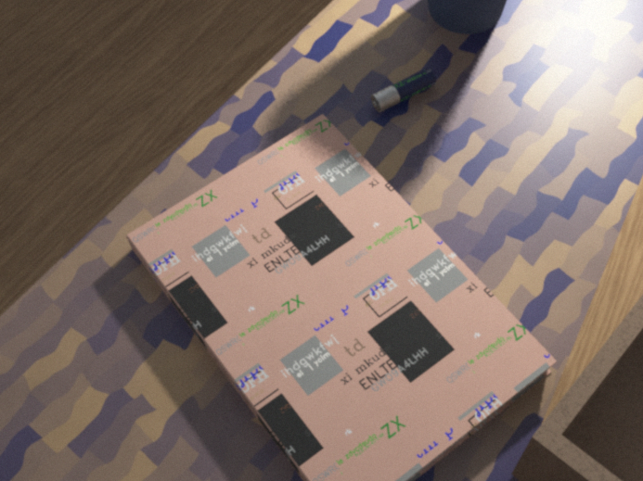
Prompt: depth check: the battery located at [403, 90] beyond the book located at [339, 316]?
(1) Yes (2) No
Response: (1)

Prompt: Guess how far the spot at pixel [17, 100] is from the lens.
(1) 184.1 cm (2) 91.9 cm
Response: (1)

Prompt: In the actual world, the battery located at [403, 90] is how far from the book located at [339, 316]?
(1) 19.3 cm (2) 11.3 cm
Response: (1)

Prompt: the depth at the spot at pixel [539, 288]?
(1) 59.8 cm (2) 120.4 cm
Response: (1)

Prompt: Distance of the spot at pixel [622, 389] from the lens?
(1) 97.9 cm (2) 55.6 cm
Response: (2)

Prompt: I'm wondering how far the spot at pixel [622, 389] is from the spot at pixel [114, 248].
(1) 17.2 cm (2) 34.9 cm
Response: (2)

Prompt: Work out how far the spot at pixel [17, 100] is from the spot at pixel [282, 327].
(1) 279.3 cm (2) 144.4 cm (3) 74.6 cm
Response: (2)

